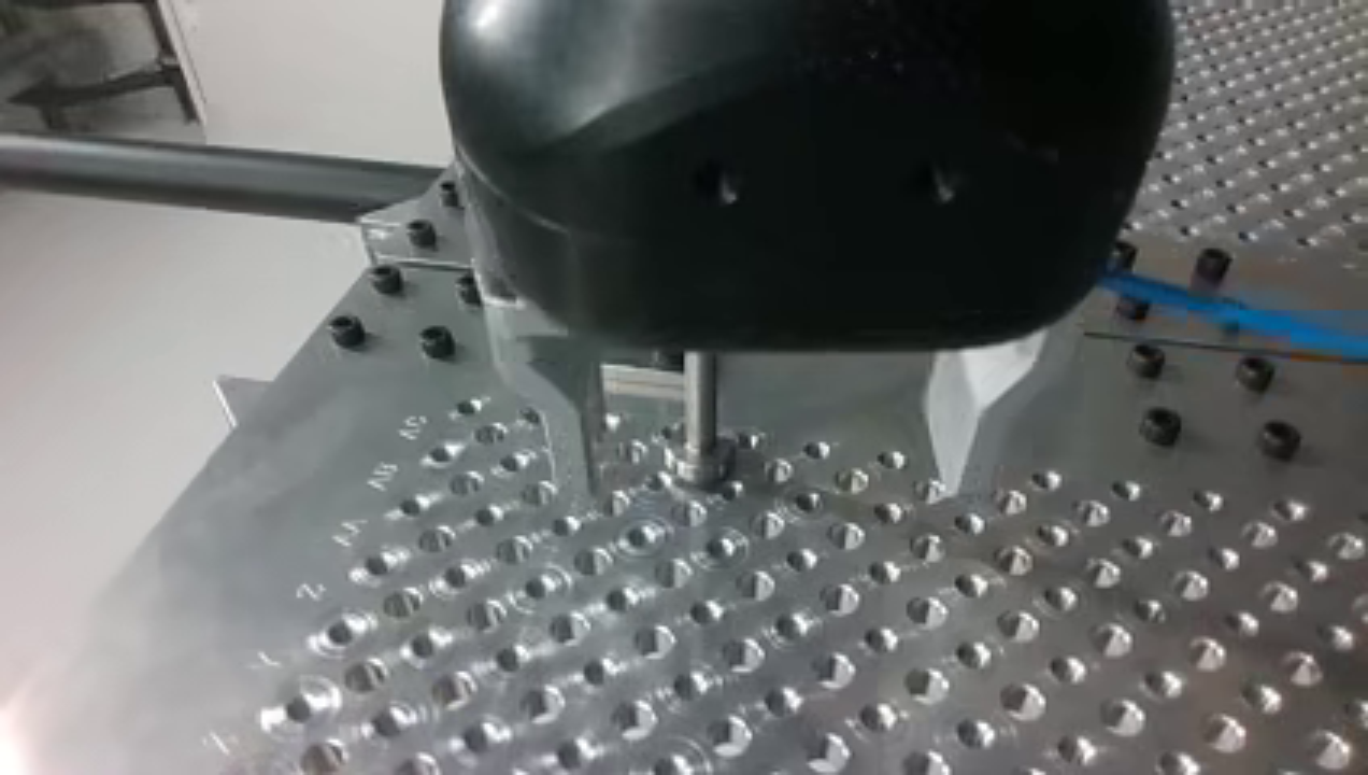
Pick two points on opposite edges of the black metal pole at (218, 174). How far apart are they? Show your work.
Actual size: about 2.7 cm
Edge pixels: (216, 208), (221, 150)
Apparent size = sqrt((221 - 216)^2 + (208 - 150)^2) = 58 px
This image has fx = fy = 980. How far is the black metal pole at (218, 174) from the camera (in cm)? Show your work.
Depth = focal length * actual size / apparent size = 980 * 2.7 / 58 = 45.6 cm
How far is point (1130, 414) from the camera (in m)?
0.281
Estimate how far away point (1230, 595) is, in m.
0.232
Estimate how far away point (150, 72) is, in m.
1.911
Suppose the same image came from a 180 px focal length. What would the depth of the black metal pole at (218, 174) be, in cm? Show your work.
Depth = focal length * actual size / apparent size = 180 * 2.7 / 58 = 8.4 cm
